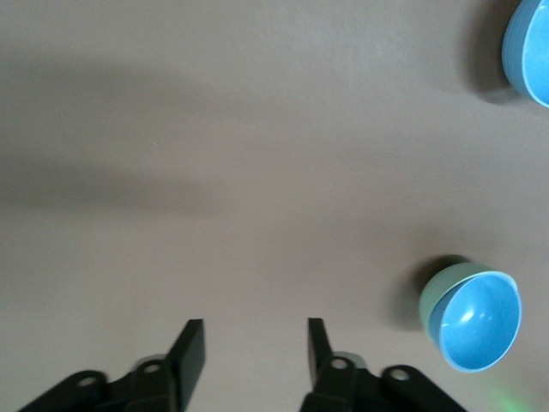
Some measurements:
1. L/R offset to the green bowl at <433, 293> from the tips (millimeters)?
right: 212 millimeters
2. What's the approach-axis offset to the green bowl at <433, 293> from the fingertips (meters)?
0.259 meters
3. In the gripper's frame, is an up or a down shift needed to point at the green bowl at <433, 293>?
down
